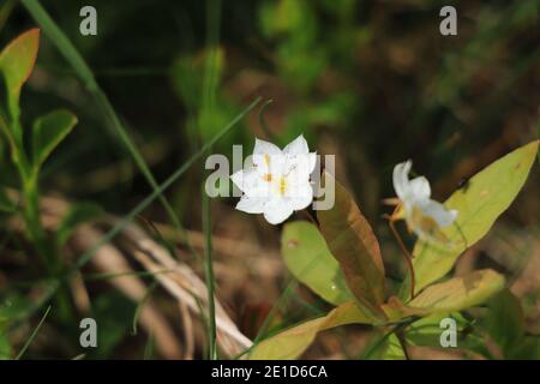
### From the camera's point of view, which is nearer: the spot at <483, 7> or the green leaf at <354, 247>?
the green leaf at <354, 247>

### Work out how far the white flower at <276, 180> is from the camera's viewpoint. (Unit: inches)
around 8.5 in

### Camera distance of the green stem at <209, 275>? (Unit: inches)
around 8.5 in

### Is the blade of grass at <137, 210> set back farther from the camera than the spot at <99, 262>? Return a boolean.
false

